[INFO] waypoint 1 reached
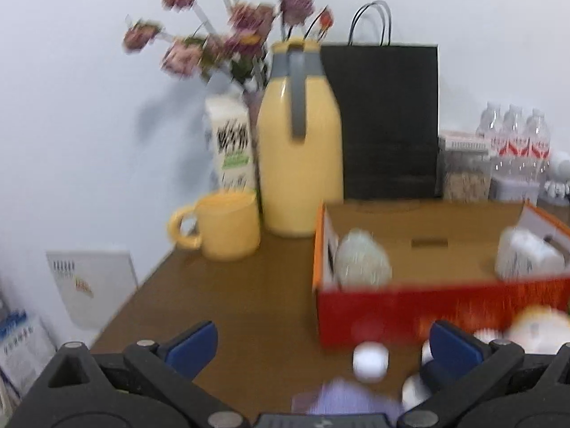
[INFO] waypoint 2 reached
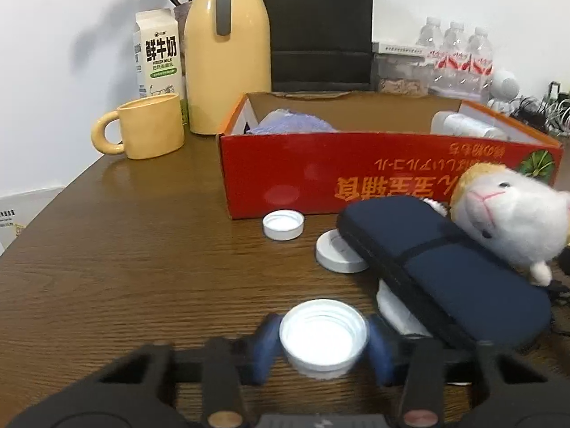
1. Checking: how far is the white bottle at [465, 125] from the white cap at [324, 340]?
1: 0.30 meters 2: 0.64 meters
1
